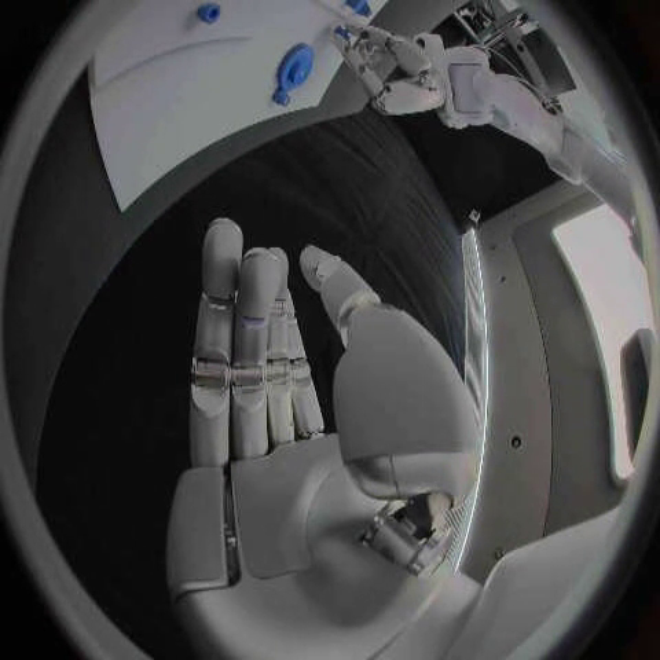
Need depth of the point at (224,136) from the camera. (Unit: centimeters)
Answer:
18.0 centimeters.
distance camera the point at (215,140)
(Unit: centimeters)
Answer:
17.0 centimeters.
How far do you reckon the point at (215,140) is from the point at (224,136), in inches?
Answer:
0.7 inches.
